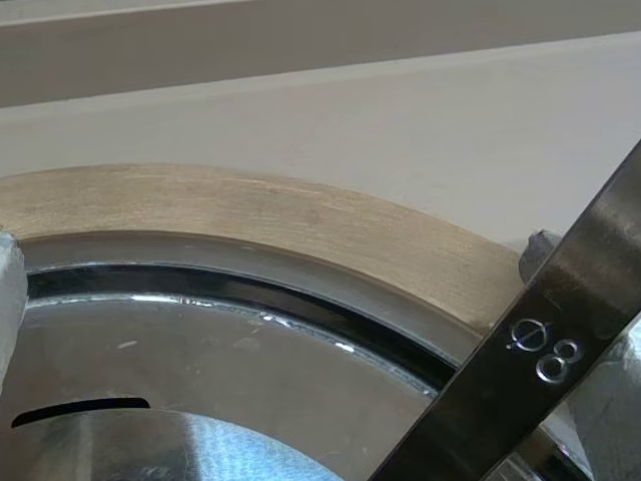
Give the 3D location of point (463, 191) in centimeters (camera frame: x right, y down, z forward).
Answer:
(4.0, -1.4, 19.8)

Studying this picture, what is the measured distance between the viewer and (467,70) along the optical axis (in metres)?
0.241

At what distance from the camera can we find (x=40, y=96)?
0.206m

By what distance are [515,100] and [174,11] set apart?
115mm

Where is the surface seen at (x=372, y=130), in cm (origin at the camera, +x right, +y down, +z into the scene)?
(1.5, -3.4, 21.4)

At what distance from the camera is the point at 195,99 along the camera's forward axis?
0.215 meters

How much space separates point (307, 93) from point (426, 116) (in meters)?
0.039

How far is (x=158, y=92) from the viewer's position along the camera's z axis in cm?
21.5

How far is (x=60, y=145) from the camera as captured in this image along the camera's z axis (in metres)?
0.199

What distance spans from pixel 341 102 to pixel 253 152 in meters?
0.039

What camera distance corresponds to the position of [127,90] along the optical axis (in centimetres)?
21.4

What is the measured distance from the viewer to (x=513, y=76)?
0.792 feet

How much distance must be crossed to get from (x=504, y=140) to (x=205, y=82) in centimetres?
9.8

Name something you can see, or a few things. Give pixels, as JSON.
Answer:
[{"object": "lid", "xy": [226, 361]}, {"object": "flat steel utensil handle", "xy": [627, 292]}]

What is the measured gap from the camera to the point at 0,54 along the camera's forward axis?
0.196m
